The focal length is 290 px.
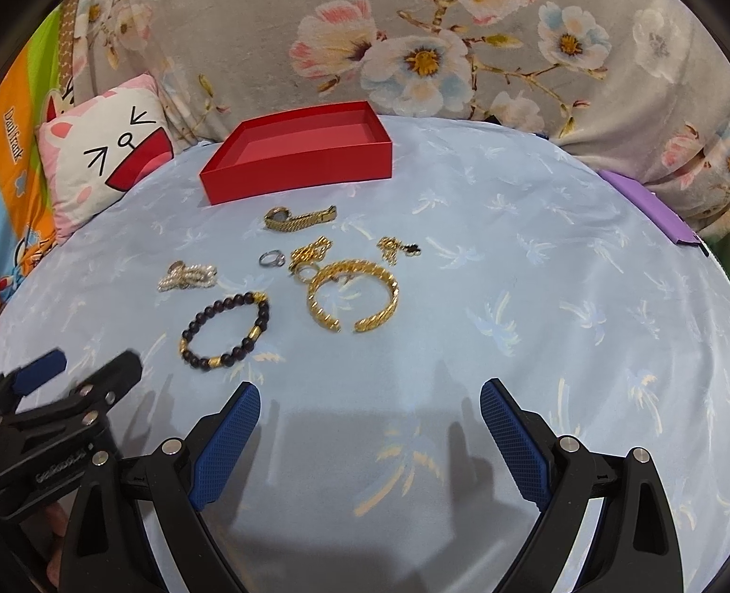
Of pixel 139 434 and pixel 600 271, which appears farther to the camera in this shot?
pixel 600 271

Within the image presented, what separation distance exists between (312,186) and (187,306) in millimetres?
212

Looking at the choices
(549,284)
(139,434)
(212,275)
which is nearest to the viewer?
(139,434)

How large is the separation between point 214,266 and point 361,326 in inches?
5.63

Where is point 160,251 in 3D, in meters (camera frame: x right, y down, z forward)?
(-0.225, -0.051, 0.261)

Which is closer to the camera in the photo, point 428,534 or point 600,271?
point 428,534

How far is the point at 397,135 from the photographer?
436 mm

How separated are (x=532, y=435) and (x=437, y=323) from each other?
0.111m

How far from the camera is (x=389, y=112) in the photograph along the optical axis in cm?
53.1

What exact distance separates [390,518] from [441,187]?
328mm

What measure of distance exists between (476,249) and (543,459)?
0.648 feet

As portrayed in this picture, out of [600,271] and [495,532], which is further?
[600,271]

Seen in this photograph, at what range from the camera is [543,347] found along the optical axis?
15.7cm

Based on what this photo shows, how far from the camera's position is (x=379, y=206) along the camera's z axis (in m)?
0.291

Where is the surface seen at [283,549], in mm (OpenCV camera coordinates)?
(-37, 110, 88)

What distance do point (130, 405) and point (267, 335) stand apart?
111mm

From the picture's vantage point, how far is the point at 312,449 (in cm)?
12.5

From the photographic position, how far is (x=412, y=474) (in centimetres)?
11.4

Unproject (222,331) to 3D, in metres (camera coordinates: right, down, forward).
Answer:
(-0.096, 0.023, 0.179)

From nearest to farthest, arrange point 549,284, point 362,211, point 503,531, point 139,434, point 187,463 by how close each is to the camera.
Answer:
1. point 187,463
2. point 503,531
3. point 139,434
4. point 549,284
5. point 362,211

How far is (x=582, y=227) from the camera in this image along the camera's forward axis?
0.269 metres

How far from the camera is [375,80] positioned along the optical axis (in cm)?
47.3

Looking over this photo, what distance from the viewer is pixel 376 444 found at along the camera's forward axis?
12.6cm
